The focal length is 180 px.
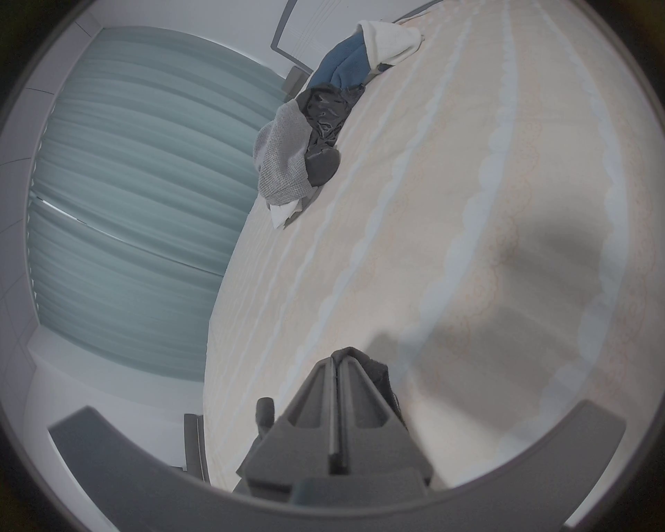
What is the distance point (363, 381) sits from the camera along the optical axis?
6.6 centimetres

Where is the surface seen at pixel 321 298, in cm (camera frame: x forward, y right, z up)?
(17.1, -1.0, -3.0)

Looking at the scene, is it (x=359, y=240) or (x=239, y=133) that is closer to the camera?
(x=359, y=240)

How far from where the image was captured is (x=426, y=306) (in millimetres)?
93

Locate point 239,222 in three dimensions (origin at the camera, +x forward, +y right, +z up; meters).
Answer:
(1.324, -0.744, 0.355)

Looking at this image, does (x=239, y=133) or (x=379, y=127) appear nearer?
(x=379, y=127)

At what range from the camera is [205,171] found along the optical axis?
105.4 cm

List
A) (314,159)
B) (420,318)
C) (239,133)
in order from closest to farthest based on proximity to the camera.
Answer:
(420,318) → (314,159) → (239,133)

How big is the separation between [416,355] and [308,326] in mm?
110

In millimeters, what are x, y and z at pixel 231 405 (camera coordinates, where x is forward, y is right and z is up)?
(303, -222, -306)

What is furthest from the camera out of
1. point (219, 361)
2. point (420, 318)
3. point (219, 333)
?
point (219, 333)

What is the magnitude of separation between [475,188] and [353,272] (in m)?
0.11

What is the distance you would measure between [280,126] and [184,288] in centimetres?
167.7

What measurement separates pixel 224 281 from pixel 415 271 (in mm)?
1174

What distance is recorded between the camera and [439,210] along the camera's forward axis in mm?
102

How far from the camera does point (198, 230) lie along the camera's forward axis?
1.20 meters

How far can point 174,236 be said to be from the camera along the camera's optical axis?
1120 mm

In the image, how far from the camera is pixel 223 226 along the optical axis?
1.28 m

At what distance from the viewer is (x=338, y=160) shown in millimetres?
242

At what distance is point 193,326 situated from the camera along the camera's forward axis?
146.4cm

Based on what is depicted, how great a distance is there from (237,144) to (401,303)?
1535 mm

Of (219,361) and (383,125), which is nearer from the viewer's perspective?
(383,125)

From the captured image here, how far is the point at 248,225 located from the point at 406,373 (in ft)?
3.18
